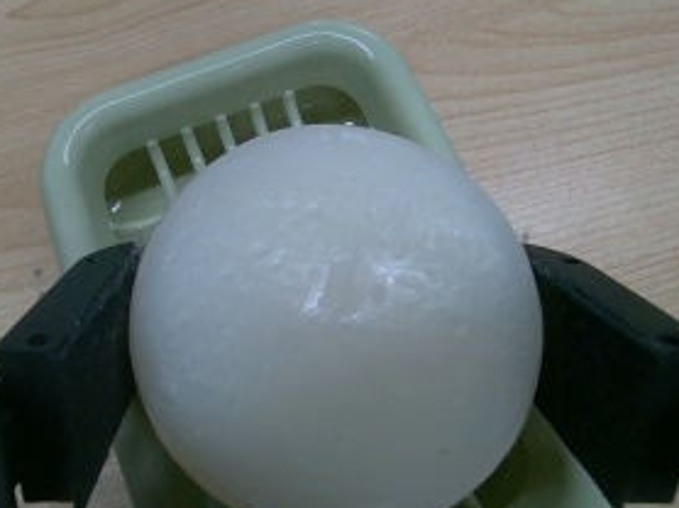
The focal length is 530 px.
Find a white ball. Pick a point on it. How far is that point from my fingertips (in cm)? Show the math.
Where the fingertips would meet: pixel (314, 282), depth ≈ 11.4 cm
White ball: pixel (338, 316), depth ≈ 6.9 cm
Forward = object depth − fingertip depth = 6.9 − 11.4 = -4.5 cm
Right of the fingertips ≈ -0.1 cm
Down from the fingertips ≈ 0.2 cm
Straight-line distance = √(forward² + right² + down²) = √((-4.5)² + (-0.1)² + 0.2²) = 4.5 cm
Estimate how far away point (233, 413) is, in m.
0.07
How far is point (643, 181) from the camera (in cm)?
14.4
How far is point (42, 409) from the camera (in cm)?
6.7
